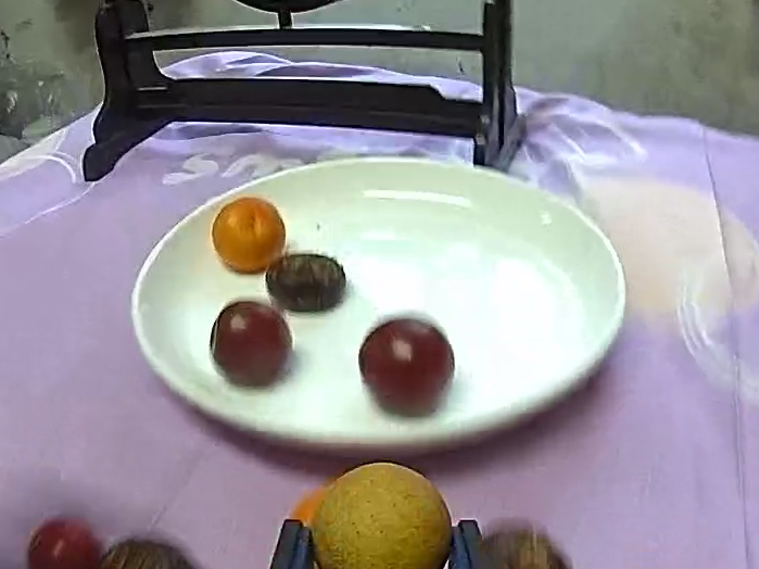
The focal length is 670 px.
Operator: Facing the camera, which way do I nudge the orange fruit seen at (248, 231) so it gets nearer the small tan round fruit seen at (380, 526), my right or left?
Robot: left
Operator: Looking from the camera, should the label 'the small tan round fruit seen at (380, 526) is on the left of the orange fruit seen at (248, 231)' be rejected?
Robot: yes
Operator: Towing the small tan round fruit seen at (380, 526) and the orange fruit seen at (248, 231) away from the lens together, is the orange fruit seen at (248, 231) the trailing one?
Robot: no
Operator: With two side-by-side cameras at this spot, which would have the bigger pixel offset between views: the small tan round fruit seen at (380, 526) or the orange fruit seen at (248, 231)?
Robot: the small tan round fruit
